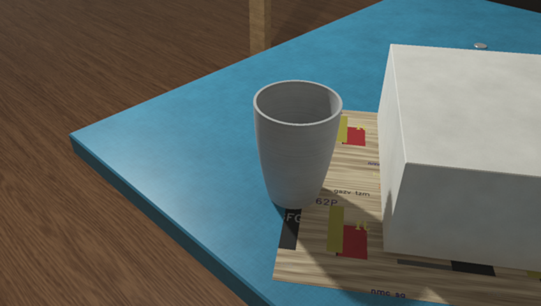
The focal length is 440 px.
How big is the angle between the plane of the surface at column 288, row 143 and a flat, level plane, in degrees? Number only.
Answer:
87
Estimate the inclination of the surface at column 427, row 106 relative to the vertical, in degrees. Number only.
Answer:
90
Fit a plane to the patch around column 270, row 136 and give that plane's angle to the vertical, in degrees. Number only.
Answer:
3
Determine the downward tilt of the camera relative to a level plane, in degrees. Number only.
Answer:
37
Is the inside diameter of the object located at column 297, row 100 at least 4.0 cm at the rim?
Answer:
yes
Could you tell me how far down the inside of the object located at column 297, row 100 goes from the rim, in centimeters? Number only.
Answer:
9.8
